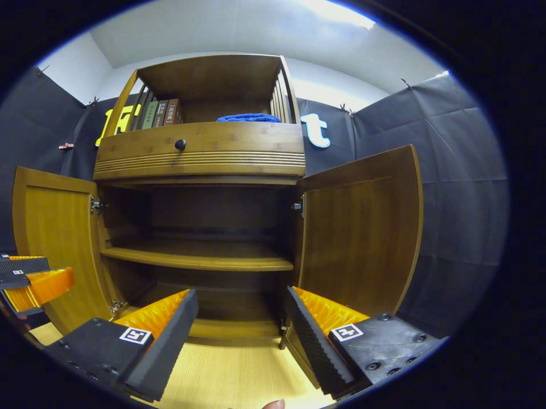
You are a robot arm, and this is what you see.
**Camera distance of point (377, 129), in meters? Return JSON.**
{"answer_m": 0.958}

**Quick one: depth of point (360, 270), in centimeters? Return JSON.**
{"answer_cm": 22.7}

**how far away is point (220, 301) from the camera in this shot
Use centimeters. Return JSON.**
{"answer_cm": 62.3}

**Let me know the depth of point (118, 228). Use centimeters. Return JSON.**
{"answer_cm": 40.6}

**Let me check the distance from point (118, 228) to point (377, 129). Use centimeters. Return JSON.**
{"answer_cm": 144.0}

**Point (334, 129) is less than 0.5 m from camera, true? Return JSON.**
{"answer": false}

